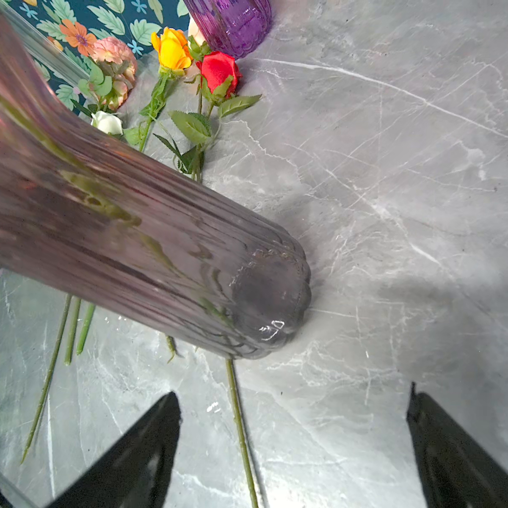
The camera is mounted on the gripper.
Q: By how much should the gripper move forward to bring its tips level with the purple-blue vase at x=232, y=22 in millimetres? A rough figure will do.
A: Around 405 mm to go.
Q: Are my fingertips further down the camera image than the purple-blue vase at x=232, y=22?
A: Yes.
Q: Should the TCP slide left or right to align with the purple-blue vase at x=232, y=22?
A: Easy: left.
